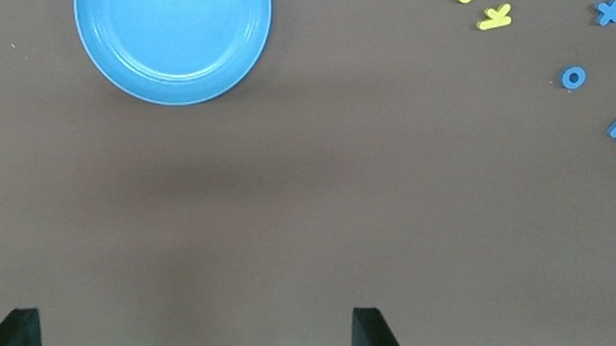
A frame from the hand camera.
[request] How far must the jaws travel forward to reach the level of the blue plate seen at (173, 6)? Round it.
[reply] 39 cm.
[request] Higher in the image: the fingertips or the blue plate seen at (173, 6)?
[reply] The blue plate seen at (173, 6).
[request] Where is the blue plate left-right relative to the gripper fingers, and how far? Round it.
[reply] 5 cm to the left.
